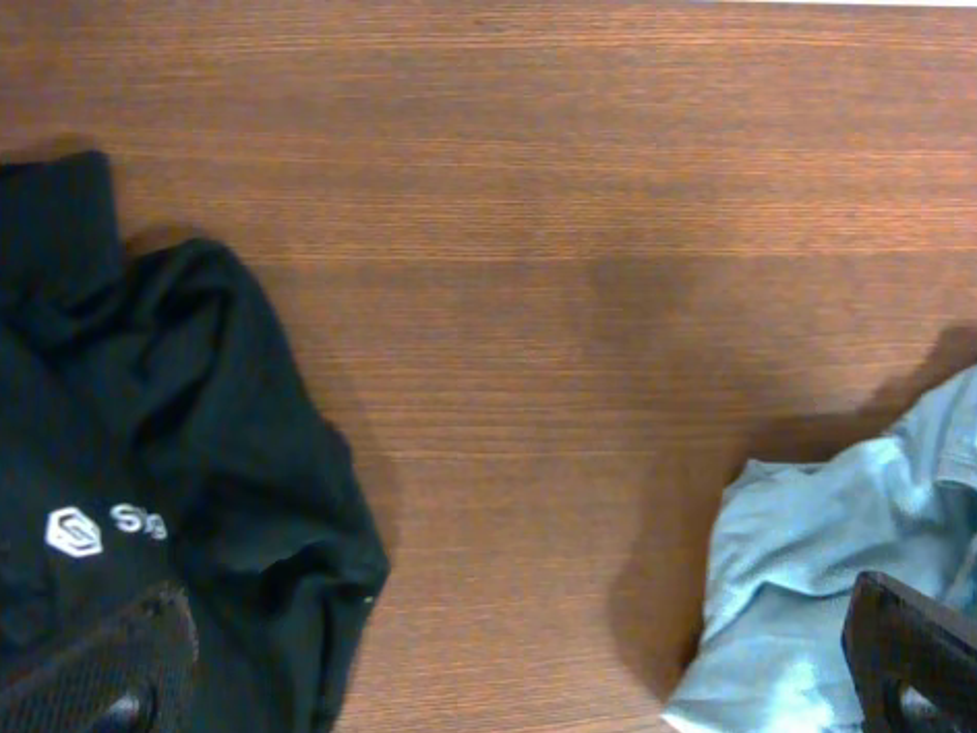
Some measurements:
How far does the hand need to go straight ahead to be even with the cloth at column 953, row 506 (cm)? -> Approx. 19.7 centimeters.
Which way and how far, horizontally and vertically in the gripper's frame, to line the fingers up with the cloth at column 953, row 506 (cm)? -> Right: 21.2 centimeters, down: 13.2 centimeters.
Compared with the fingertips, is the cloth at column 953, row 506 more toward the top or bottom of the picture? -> Top.
